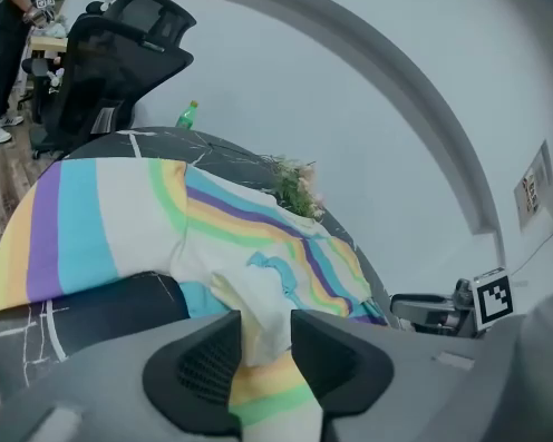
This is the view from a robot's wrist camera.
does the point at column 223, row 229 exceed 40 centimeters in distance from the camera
no
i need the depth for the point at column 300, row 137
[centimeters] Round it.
about 83 centimeters
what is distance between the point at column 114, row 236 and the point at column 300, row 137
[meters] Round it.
about 0.90 meters
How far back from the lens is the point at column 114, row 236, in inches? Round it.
about 4 inches
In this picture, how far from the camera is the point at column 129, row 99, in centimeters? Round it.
about 53 centimeters
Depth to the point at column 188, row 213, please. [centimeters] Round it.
about 17 centimeters
